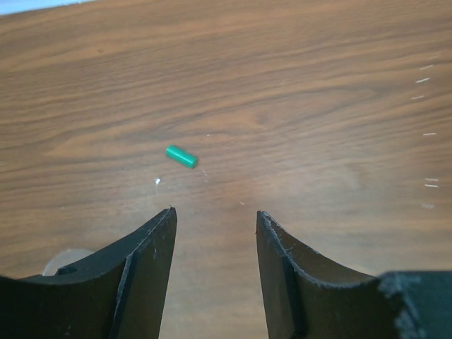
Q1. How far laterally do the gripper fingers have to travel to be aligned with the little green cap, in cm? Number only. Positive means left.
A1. 3.9

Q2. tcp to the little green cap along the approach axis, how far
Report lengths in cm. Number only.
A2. 11.3

